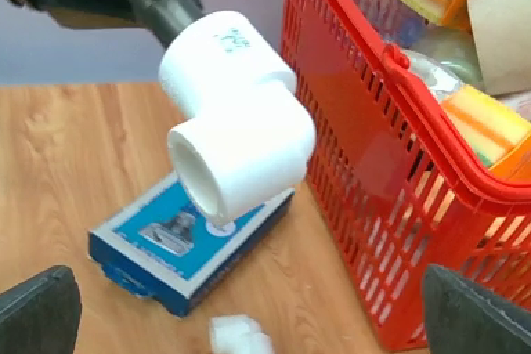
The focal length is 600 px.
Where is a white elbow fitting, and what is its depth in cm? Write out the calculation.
Pixel: (242, 141)
Opposite edges: (187, 28), (271, 196)
Size in the image = √((271 − 187)² + (196 − 28)²) = 188 px
Real size ≈ 6.1 cm
Depth = focal length × real size / size in the image = 600 × 6.1 / 188 = 19.5 cm
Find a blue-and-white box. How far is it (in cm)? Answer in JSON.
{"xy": [165, 255], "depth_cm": 53.9}
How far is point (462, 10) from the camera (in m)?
0.631
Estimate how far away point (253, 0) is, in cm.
81.1
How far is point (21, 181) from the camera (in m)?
0.612
